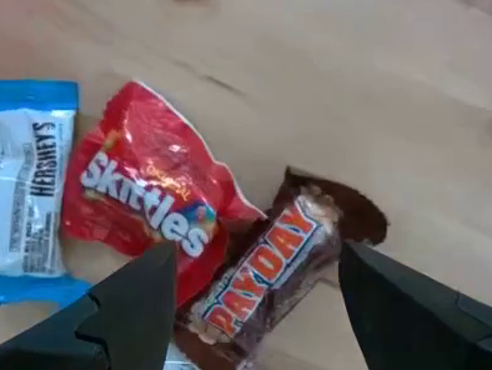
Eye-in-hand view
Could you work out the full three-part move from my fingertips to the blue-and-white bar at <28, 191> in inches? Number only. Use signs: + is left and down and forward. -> [+3.5, -0.1, +2.0]
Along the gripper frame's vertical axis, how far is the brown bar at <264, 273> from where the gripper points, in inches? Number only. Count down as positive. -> +0.9
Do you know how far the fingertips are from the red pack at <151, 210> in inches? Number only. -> 2.3
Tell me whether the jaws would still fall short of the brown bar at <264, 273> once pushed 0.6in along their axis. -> Yes.
